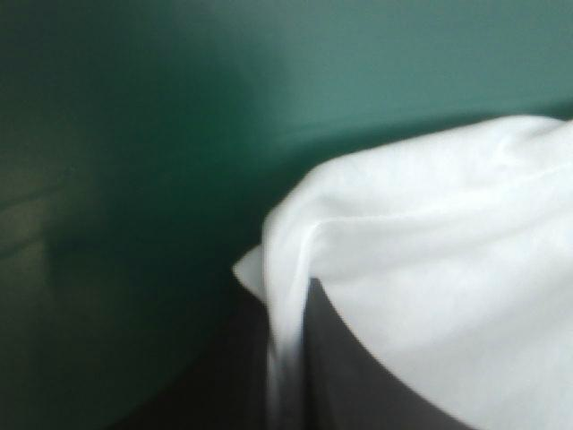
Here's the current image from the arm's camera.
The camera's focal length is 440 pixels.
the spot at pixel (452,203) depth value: 12.3 cm
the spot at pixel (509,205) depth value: 12.6 cm
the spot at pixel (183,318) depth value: 12.4 cm
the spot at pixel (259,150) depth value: 11.3 cm
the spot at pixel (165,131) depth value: 11.0 cm
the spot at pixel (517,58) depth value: 11.5 cm
